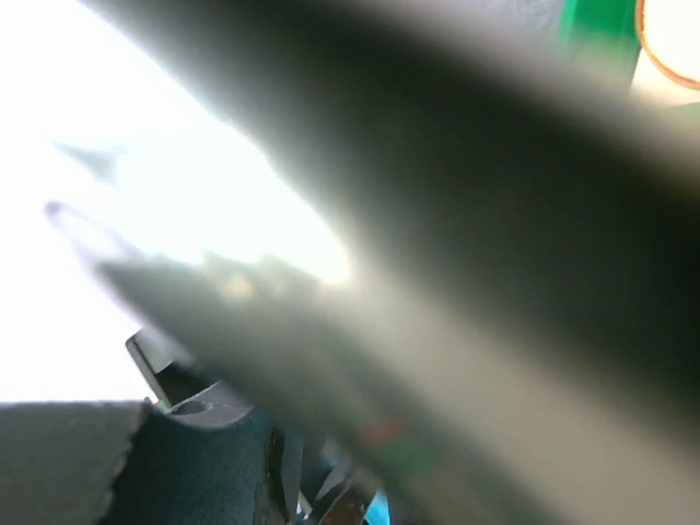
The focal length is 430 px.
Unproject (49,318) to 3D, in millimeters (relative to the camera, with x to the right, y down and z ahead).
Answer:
(-392, 73, 555)

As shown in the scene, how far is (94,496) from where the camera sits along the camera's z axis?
1.18 inches

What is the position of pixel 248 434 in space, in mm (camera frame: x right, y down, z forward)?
(-14, 24, 60)

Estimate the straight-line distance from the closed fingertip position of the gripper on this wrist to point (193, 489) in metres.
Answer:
0.103

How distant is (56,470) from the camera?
0.100ft

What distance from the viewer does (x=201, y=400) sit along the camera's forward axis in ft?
0.271

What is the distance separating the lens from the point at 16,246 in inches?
20.67

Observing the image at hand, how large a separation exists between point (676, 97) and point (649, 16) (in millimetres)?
59

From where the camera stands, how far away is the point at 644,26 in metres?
0.285

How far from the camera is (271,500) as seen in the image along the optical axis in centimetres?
7.5

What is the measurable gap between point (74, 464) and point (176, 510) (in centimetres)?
1.6

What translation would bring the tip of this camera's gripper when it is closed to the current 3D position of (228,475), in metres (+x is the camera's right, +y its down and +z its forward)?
(-0.013, 0.006, -0.095)

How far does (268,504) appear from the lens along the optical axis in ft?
0.238

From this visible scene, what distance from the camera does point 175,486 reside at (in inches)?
1.66

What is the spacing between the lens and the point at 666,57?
0.274 metres

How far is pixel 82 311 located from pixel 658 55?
2.171 ft

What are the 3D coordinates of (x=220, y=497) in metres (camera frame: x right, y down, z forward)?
(-0.017, 0.031, 0.056)
